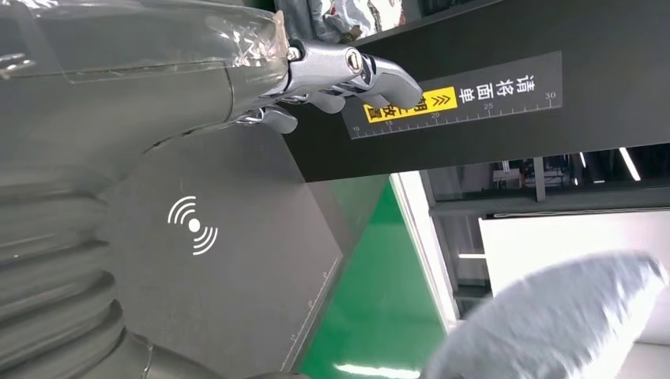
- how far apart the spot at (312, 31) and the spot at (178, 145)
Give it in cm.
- 26.0 centimeters
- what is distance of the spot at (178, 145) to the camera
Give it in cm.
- 30.8 centimeters
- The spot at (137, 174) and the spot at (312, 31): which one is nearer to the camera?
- the spot at (137, 174)
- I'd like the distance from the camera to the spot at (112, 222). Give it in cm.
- 25.9 centimeters
